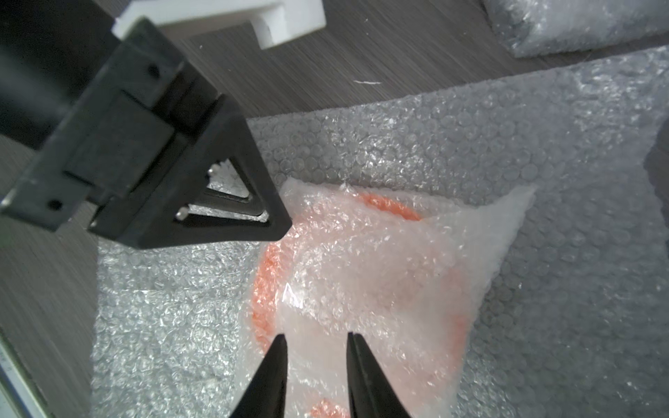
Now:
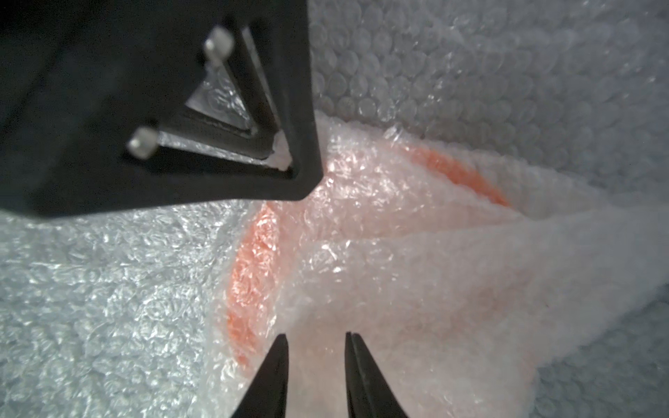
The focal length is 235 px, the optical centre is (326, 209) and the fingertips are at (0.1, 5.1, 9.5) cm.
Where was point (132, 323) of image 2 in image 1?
[190, 328]
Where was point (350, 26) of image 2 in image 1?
[315, 132]
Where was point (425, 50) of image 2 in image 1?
[361, 137]
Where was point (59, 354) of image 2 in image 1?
[145, 353]
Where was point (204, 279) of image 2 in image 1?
[236, 294]
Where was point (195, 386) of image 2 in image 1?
[231, 376]
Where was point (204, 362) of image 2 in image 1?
[237, 356]
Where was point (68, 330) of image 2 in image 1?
[151, 336]
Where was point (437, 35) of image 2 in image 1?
[365, 129]
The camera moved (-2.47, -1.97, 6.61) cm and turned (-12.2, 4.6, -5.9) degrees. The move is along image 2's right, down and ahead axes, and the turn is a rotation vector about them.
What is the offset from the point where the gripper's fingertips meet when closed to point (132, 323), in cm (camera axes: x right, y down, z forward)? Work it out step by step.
In image 1: (190, 328)
Lens distortion: small
Without the rotation = (190, 328) rotated by (12.2, -4.6, 5.9) degrees = (166, 260)
Shift in y = 260 - 323 = -63 px
Pixels from centre = 260 - 209 = 51 px
Depth = (focal length * move down - pixels from centre * move ahead) / shift = (235 * (-1.97) - 51 * 6.61) / (-63) = (-462.95 - 337.11) / (-63) = -800.06 / (-63) = 12.7 cm
Right of the camera ~ -10.6 cm
Down from the camera ~ 5.7 cm
From the fingertips = (right, down, depth) - fingertips = (-10.6, 5.7, 12.7) - (0.1, 5.1, 9.5) = (-10.7, 0.6, 3.2) cm
Between the fingers? no
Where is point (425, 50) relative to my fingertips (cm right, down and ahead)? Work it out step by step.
In image 1: (361, 137)
Lens distortion: small
Without the rotation = (361, 137) rotated by (12.2, -4.6, 5.9) degrees = (355, 82)
Shift in x = 355 - 425 = -70 px
Pixels from centre = 355 - 326 = 29 px
Depth = (focal length * move right - pixels from centre * move ahead) / shift = (235 * (-2.47) - 29 * 6.61) / (-70) = (-580.45 - 191.69) / (-70) = -772.14 / (-70) = 11.0 cm
Right of the camera ~ 4.7 cm
Down from the camera ~ -7.0 cm
From the fingertips = (right, down, depth) - fingertips = (4.7, -7.0, 11.0) - (0.1, 5.1, 9.5) = (4.6, -12.1, 1.5) cm
Between the fingers? no
